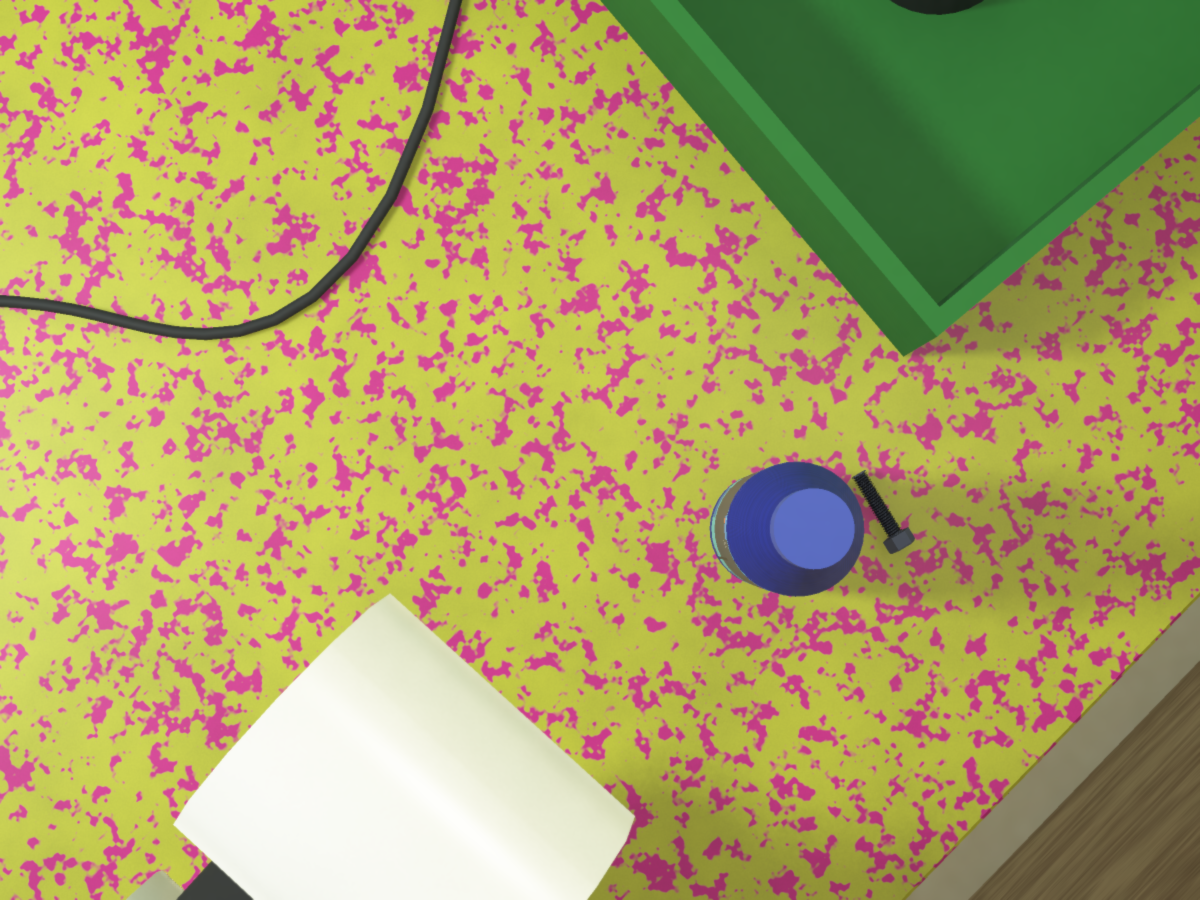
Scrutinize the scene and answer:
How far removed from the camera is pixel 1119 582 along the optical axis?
721 millimetres

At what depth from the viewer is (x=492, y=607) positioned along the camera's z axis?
72.2 centimetres

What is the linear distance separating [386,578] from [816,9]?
34.8 cm

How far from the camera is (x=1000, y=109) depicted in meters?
0.731

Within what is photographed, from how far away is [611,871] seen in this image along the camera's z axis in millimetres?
715

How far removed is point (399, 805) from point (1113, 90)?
57.7 centimetres

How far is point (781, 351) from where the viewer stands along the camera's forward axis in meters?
0.728

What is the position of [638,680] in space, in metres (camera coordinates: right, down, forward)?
(0.018, 0.111, 0.720)

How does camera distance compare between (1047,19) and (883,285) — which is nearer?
(883,285)

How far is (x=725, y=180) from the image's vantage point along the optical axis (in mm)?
733

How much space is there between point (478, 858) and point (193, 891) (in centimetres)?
12.2

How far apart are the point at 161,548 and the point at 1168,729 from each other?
3.728 ft

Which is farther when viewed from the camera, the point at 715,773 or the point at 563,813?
the point at 715,773

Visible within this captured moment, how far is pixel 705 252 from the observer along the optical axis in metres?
0.731

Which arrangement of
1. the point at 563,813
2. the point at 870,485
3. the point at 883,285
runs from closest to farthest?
the point at 563,813
the point at 883,285
the point at 870,485

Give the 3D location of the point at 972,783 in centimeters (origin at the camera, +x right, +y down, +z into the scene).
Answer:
(17.8, 15.9, 71.7)

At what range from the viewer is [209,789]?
0.301m
